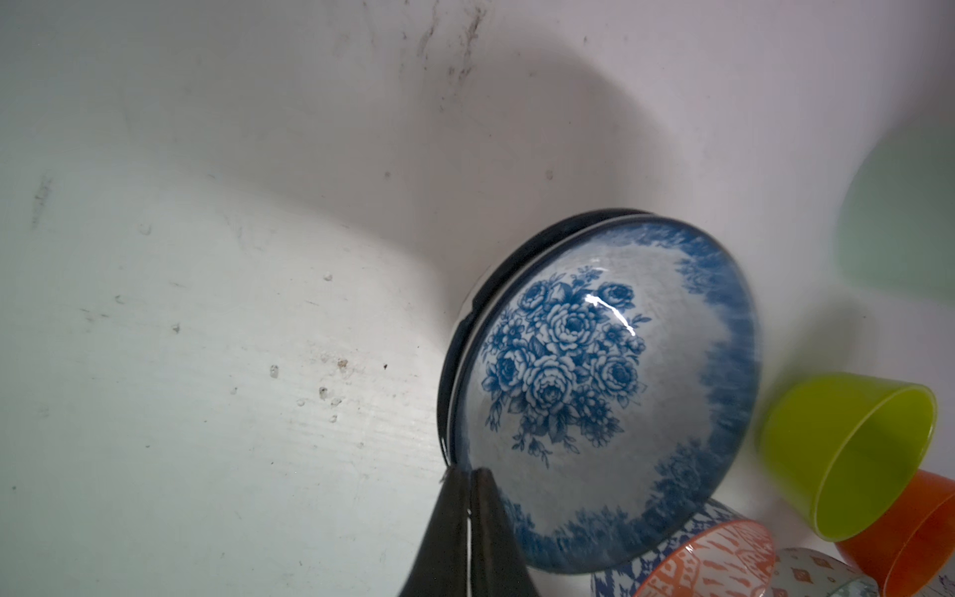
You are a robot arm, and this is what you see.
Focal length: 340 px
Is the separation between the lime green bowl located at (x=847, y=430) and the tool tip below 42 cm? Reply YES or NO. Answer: YES
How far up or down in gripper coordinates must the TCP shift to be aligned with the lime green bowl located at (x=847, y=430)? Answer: down: 7.2 cm
